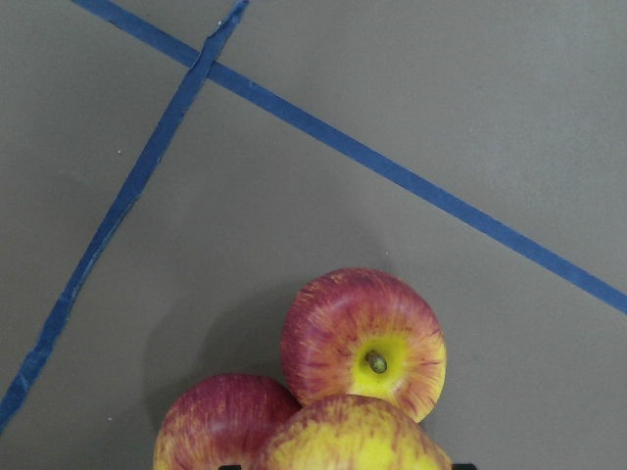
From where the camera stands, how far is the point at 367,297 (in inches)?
7.38

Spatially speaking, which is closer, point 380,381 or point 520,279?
point 380,381

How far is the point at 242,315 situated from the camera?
232 mm

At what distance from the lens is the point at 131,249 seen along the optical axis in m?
0.23

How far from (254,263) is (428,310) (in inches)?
3.55

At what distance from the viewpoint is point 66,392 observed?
0.732 ft

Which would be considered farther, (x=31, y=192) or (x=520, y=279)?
(x=520, y=279)

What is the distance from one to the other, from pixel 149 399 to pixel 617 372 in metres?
0.26

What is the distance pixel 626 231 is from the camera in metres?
0.26

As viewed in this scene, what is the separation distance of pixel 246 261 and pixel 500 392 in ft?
0.51

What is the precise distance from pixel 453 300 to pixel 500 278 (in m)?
0.03

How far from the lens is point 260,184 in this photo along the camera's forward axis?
23.3 cm

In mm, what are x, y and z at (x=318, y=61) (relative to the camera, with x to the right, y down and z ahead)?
(3, -92, 238)

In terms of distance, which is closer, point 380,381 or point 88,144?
point 380,381

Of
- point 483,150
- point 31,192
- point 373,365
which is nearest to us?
point 373,365

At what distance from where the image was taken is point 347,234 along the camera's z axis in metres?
0.24

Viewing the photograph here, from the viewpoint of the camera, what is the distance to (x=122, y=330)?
22.6 centimetres

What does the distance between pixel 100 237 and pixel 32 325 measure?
54 mm

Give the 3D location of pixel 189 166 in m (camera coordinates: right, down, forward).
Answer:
(-0.063, -0.035, 0.229)

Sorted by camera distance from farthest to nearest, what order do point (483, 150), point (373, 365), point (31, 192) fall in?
point (483, 150)
point (31, 192)
point (373, 365)

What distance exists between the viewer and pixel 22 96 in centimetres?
22.4

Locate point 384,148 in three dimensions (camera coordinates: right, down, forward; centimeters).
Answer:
(3.8, -4.7, 24.1)

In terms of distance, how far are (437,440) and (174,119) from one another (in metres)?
0.22
